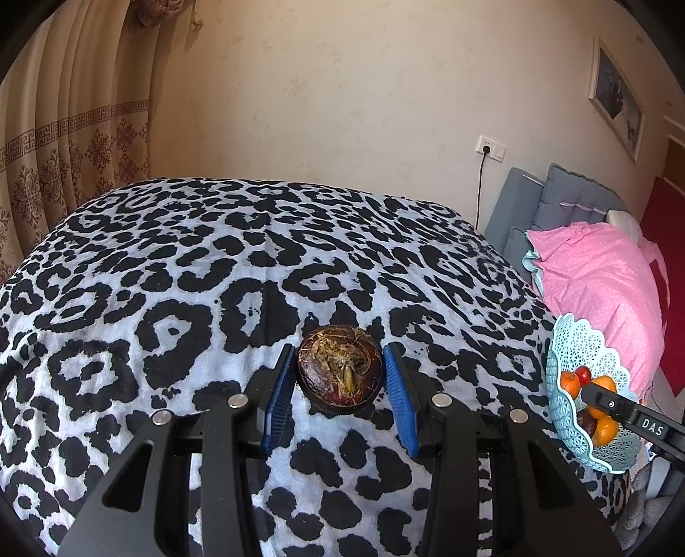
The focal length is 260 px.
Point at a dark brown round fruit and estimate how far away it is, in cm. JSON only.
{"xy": [338, 358], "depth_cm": 10.6}
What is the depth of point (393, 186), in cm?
108.4
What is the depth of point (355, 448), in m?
0.149
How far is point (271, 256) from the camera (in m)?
0.271
